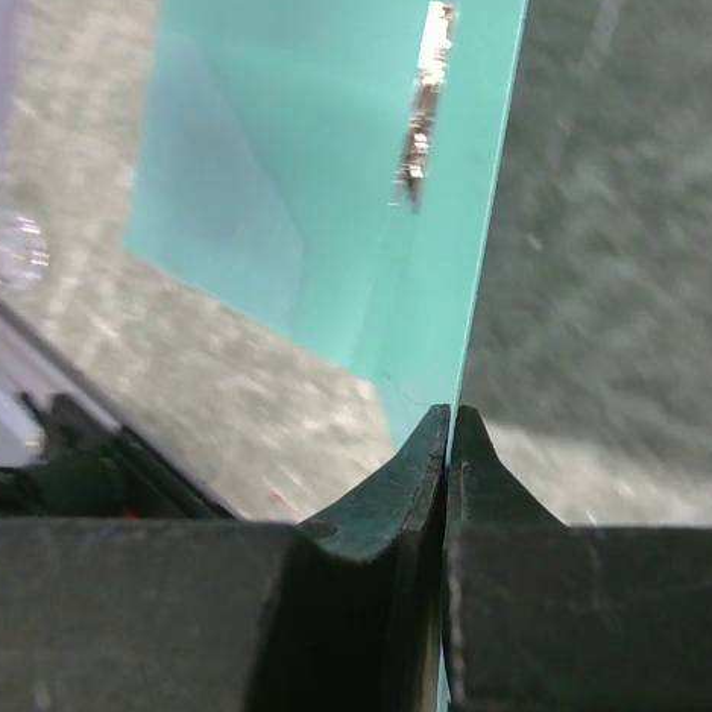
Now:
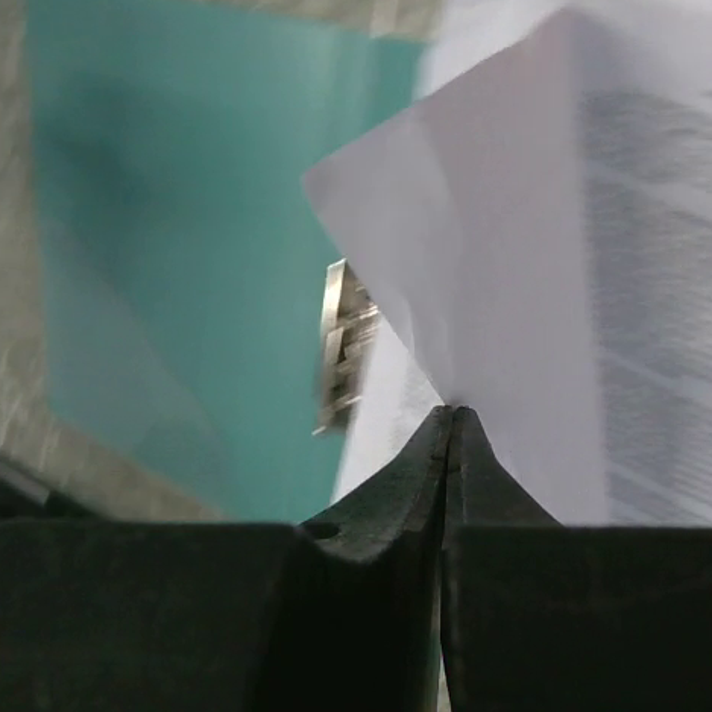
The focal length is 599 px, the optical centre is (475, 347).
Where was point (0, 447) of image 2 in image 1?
[80, 367]
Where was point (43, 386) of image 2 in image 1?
[145, 308]
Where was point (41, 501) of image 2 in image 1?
[109, 429]
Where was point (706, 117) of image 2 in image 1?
out of view
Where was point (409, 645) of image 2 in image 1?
on the gripper
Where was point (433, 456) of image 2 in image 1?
on the gripper
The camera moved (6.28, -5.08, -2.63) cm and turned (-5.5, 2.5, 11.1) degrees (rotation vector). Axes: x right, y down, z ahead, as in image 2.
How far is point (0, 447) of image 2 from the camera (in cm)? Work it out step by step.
In image 1: (80, 367)
Lens distortion: small
With the camera's turn undone = (80, 367) rotated by (5.5, -2.5, -11.1) degrees = (50, 390)
Shift in y = 390 - 447 = -57 px
Pixels from centre = 390 - 347 = 43 px
Depth = (focal length * move down - pixels from centre * move ahead) / shift = (599 * (-5.08) - 43 * (-2.63)) / (-57) = (-3042.92 - (-113.09)) / (-57) = -2929.83 / (-57) = 51.4 cm
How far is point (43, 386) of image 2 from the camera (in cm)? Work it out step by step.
In image 1: (145, 308)
Lens distortion: small
With the camera's turn undone = (145, 308) rotated by (5.5, -2.5, -11.1) degrees = (101, 318)
Shift in y = 318 - 386 = -68 px
Pixels from centre = 318 - 347 = -29 px
Depth = (focal length * move down - pixels from centre * move ahead) / shift = (599 * (-5.08) - (-29) * (-2.63)) / (-68) = (-3042.92 - 76.27) / (-68) = -3119.19 / (-68) = 45.9 cm
